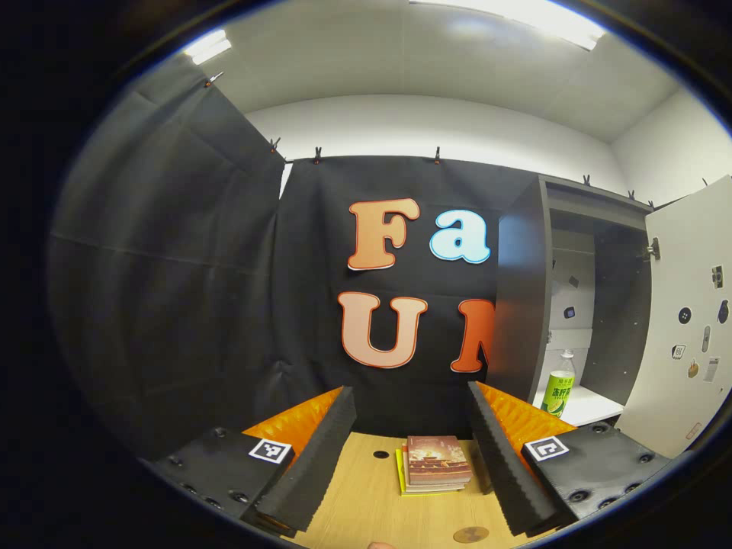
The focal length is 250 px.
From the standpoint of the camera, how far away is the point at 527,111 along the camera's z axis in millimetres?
1196

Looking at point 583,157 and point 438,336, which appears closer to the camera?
point 438,336

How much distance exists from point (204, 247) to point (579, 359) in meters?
1.235

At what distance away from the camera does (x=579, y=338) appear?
0.529 meters

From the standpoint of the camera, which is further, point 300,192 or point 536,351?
point 300,192

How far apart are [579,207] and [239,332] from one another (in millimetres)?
1030

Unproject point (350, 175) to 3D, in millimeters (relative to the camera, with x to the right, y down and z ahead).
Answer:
(-80, -471, 954)

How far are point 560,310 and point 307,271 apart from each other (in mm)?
920

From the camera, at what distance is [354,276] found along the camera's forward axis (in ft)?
2.959

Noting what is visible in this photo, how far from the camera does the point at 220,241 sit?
65.9 cm

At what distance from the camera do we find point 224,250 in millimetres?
677

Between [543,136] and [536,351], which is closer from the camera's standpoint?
[536,351]

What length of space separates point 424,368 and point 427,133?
1483mm

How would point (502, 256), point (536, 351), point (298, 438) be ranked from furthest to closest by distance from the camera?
point (502, 256) > point (536, 351) > point (298, 438)

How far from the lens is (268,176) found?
2.825ft

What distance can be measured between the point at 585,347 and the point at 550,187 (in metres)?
0.605

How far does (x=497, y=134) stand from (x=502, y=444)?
1.736 meters

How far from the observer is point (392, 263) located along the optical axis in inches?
34.46

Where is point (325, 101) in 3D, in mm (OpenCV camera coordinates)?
(-445, -1679, 1582)

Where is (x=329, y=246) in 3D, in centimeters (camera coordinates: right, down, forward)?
(-14.1, -12.0, 92.5)

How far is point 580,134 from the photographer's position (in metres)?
0.958

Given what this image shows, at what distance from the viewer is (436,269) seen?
2.759ft

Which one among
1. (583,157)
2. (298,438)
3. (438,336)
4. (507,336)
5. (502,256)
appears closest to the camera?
(298,438)
